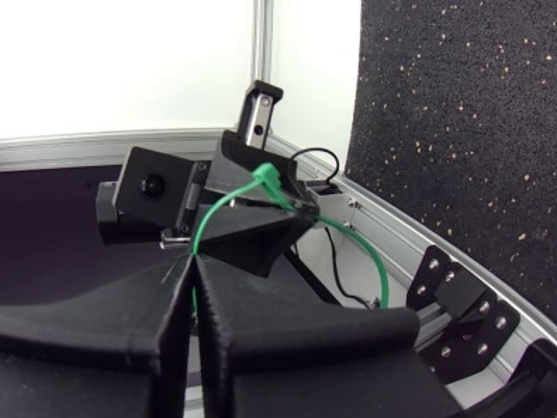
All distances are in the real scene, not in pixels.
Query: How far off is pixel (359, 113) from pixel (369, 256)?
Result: 236 mm
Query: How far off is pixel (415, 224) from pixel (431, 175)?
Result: 70 mm
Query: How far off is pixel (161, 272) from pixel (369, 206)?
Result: 428 mm
